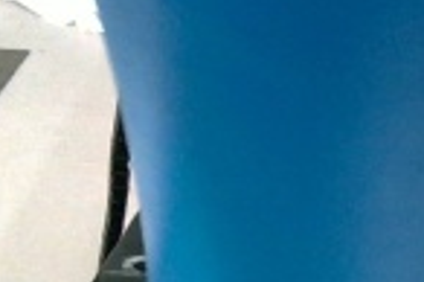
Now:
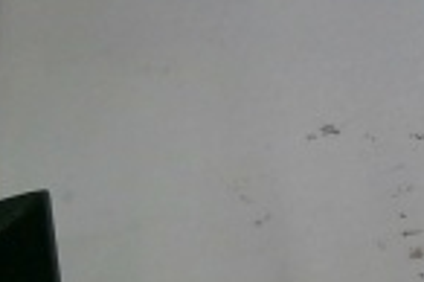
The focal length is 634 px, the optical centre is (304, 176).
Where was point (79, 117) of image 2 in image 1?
out of view
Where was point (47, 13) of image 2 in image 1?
out of view
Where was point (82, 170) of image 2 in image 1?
out of view
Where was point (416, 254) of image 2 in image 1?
out of view
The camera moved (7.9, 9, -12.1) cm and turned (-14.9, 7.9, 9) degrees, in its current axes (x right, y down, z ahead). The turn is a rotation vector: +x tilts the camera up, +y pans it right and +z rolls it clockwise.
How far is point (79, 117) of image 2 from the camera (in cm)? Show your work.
Same point in image 1: out of view, so can't triangulate
Depth by eye ≈ 30.8 cm
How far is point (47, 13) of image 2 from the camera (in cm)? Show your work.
Same point in image 1: out of view, so can't triangulate
Depth by eye ≈ 34.8 cm
